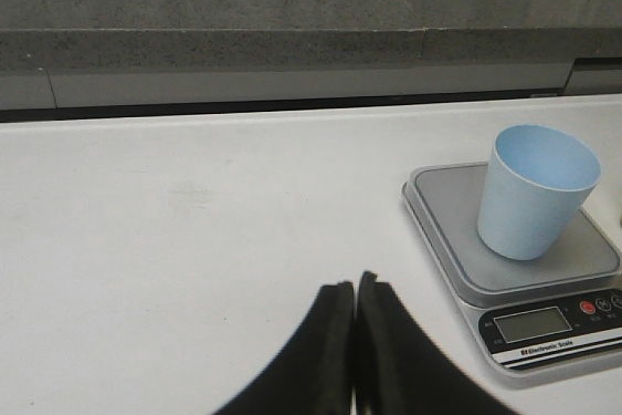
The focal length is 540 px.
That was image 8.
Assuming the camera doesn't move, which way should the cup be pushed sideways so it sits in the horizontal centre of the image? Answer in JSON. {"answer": "left"}
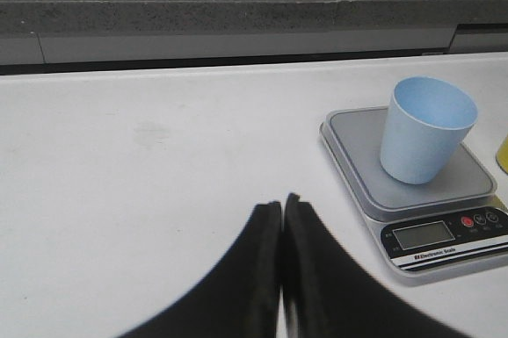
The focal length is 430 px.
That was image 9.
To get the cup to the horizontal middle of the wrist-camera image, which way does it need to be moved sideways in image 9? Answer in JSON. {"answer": "left"}
